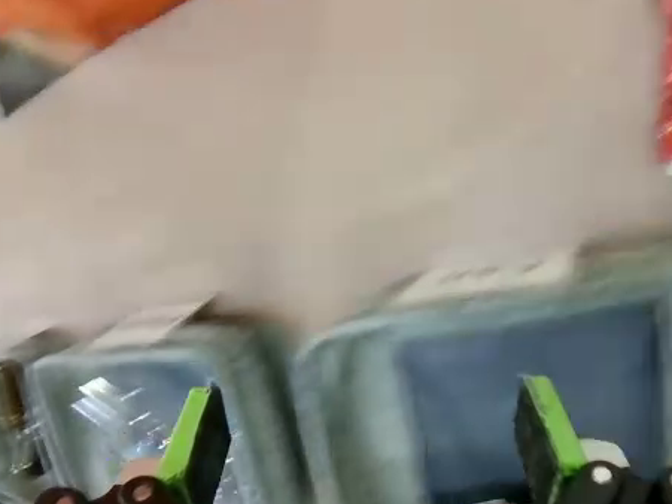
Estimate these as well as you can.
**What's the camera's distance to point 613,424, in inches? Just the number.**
13.2

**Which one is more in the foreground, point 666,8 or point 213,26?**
point 666,8

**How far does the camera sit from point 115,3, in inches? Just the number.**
17.8

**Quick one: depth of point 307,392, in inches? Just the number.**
14.3

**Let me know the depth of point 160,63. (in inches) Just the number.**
20.6

